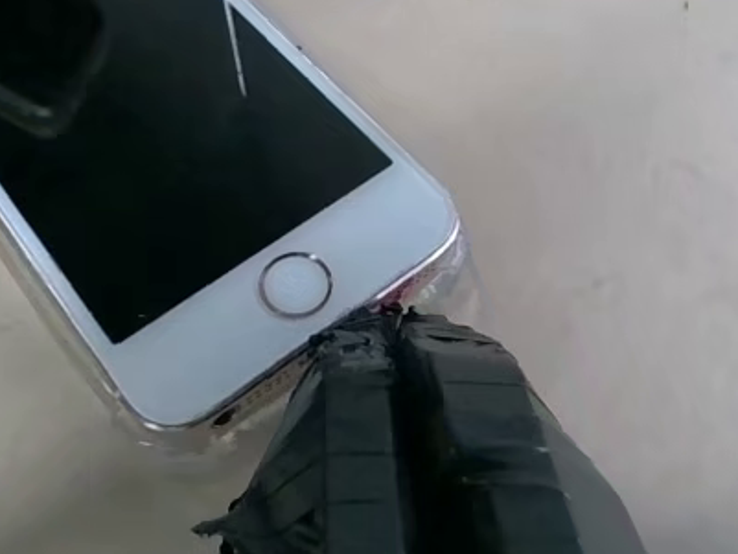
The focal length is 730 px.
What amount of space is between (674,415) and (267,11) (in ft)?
0.32

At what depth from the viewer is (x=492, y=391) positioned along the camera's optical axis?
0.230 feet

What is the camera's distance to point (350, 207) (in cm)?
11.1

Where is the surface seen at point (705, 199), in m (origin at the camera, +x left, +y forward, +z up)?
(-0.058, 0.129, 0.013)

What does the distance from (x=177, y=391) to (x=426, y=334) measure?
36 millimetres

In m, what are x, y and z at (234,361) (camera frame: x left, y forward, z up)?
(0.018, 0.099, -0.012)

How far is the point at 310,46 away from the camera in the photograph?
134 millimetres

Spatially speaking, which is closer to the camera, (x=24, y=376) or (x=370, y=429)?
(x=370, y=429)

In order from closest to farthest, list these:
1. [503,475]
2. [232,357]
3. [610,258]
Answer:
[503,475], [232,357], [610,258]

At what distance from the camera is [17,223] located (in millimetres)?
106

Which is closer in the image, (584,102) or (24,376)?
(24,376)

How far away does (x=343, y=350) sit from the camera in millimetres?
80

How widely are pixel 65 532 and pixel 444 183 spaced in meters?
0.08

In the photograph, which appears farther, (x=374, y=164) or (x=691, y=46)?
(x=691, y=46)

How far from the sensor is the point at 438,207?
0.11 metres

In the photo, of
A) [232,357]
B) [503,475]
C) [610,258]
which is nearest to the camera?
[503,475]

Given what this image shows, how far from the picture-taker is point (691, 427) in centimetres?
10.9

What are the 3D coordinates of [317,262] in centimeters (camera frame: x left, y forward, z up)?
(0.8, 10.6, 0.2)

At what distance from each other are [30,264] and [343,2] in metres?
0.08

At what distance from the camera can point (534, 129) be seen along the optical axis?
13.1 cm

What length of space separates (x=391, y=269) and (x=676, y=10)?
3.49 inches

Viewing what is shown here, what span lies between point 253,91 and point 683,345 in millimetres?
80

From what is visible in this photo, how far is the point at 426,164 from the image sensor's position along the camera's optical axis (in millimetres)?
125
